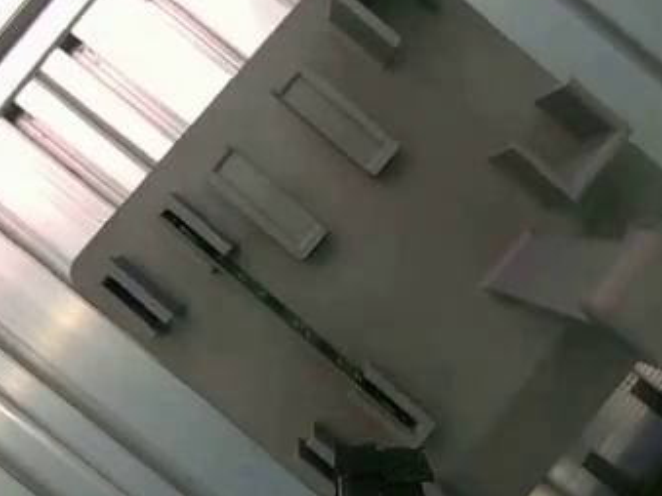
In camera coordinates, pixel (573,67) has a depth of 34.4 centimetres.
Relative to the camera, pixel (92,149) sits at a depth of 34.1 centimetres.
Relative to the camera, pixel (198,368) sits at a depth of 33.9 centimetres.
By my estimate, pixel (198,430) is 34.6 centimetres from the camera.
The straight-line distance between pixel (92,149) and pixel (539,414) is 22.9 centimetres.
The camera sees pixel (539,414) at a depth of 34.5 centimetres.
A straight line from pixel (563,53) to pixel (198,368) would be 21.4 centimetres long.
